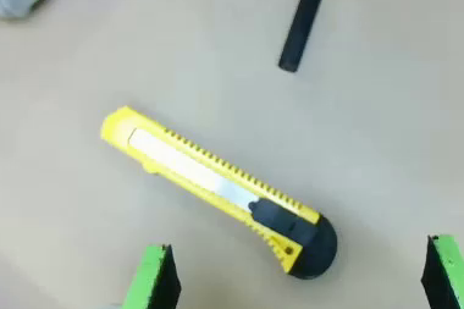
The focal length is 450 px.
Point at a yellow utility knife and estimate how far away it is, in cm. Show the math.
Position in the image: (299, 236)
Endpoints: (120, 110), (330, 263)
Span in the image = √((330 − 120)² + (263 − 110)²) = 260 px
Real span ≈ 14.5 cm
Distance from the camera = focal length × real span / span in the image = 450 × 14.5 / 260 = 25.1 cm
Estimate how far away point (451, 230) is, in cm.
25.8
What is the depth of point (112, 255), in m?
0.23
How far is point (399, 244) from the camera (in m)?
0.25
